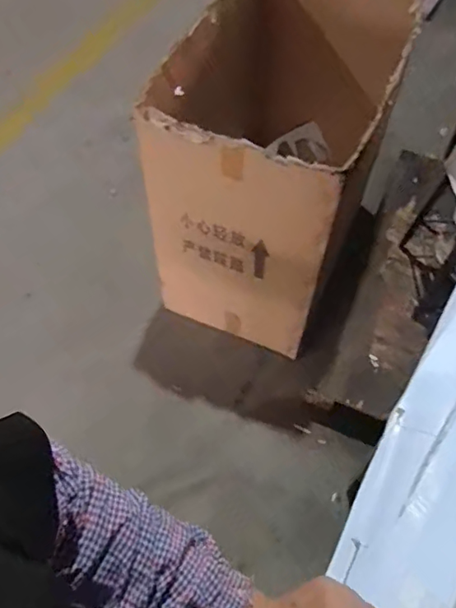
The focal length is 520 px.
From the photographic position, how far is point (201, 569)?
0.415 metres

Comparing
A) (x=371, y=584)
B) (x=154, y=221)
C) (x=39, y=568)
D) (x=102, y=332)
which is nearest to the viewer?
(x=39, y=568)

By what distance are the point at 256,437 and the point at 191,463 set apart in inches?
8.50

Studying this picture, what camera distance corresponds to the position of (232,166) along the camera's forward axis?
1121mm

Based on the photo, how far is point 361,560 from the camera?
0.460 m

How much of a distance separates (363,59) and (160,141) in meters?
1.027

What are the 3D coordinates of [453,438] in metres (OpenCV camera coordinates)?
(0.218, 0.131, 0.498)

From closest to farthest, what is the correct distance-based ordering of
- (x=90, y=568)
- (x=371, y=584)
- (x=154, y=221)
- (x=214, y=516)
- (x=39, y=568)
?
(x=39, y=568), (x=90, y=568), (x=371, y=584), (x=154, y=221), (x=214, y=516)

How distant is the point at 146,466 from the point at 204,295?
0.556 meters

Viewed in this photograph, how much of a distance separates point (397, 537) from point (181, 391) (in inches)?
48.85

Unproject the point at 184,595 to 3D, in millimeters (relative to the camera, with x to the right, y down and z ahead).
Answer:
(-34, 226, 401)

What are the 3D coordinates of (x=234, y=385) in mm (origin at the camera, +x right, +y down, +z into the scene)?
(19, 255, 1634)

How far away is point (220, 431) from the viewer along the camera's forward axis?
5.298 feet

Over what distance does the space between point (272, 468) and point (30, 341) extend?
0.893 metres

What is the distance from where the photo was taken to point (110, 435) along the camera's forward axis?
165.2cm

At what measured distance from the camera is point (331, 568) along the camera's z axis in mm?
464

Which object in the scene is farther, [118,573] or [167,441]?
[167,441]

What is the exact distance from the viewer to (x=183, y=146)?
43.64 inches

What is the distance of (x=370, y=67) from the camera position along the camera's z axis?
1818 mm

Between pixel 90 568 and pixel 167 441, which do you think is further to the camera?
pixel 167 441

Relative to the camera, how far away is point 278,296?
146.2 cm

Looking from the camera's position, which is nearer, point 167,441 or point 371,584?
point 371,584

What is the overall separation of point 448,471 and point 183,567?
0.850 ft
